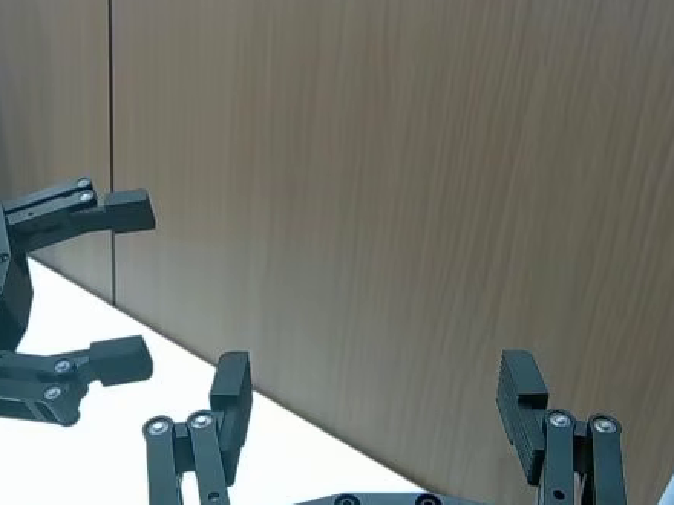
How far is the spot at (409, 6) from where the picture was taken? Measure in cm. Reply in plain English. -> The depth of the spot at (409, 6) is 39.3 centimeters.
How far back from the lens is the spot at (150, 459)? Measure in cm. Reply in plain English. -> The z-distance from the camera to the spot at (150, 459) is 13.2 centimeters.
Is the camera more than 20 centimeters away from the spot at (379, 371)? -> yes
